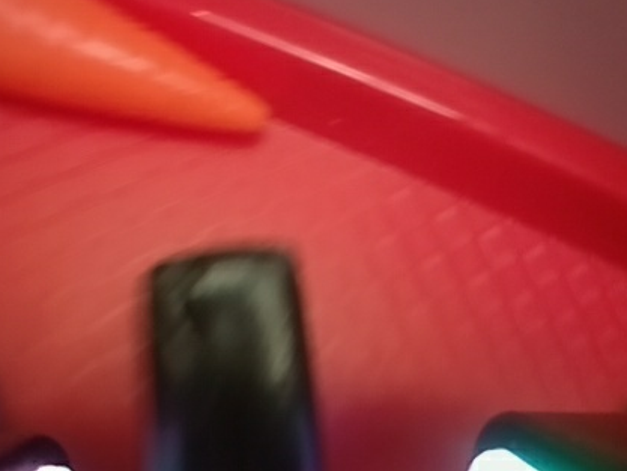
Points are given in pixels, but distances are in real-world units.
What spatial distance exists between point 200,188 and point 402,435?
0.231 ft

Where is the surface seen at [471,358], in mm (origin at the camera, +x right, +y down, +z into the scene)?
(37, 28, 116)

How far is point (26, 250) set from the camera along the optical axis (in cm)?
9.7

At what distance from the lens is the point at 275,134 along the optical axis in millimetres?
118

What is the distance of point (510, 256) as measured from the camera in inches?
4.92

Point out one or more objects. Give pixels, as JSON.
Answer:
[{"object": "box", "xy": [232, 431]}]

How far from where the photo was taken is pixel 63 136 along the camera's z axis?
10.5 centimetres

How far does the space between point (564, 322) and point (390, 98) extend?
6.9 cm

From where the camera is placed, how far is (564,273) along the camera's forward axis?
12.8 centimetres

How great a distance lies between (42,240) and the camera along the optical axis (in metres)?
0.099

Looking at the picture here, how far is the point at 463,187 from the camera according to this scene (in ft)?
0.407

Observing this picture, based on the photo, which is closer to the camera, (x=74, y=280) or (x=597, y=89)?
(x=74, y=280)

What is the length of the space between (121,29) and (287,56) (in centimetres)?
3.6

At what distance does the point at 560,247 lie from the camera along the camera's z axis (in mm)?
129

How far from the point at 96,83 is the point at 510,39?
10.5cm

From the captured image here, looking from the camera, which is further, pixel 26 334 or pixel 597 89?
pixel 597 89

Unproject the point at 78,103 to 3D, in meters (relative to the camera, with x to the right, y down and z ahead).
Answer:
(-0.050, -0.029, 0.103)
